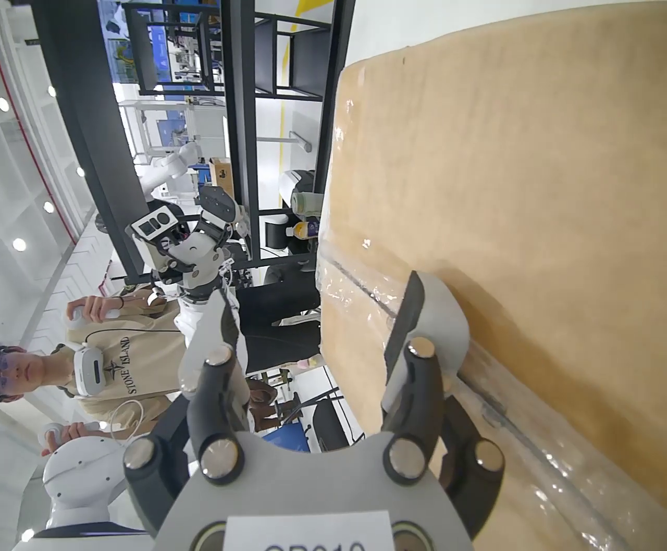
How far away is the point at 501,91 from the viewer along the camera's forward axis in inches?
2.91

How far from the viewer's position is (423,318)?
0.087 metres

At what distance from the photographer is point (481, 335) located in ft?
0.317

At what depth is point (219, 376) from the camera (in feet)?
0.251

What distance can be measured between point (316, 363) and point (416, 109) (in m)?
1.230

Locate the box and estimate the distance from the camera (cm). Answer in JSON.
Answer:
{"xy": [495, 183], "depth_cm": 8.2}

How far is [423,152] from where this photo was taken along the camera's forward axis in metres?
0.104

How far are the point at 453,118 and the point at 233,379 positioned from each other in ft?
0.394

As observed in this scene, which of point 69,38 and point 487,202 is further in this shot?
point 69,38

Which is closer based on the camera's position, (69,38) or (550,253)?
(550,253)

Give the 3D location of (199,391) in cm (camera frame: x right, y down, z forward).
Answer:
(-3.6, 3.4, 7.3)

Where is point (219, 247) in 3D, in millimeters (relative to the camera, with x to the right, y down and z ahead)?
(-146, -35, 354)

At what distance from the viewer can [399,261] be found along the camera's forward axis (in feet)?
0.422

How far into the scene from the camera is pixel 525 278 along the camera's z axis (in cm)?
7.9

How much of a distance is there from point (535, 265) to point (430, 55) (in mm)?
88

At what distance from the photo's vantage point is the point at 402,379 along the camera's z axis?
3.03 inches

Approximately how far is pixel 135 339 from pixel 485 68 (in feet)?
3.162

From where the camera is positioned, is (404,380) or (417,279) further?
(417,279)
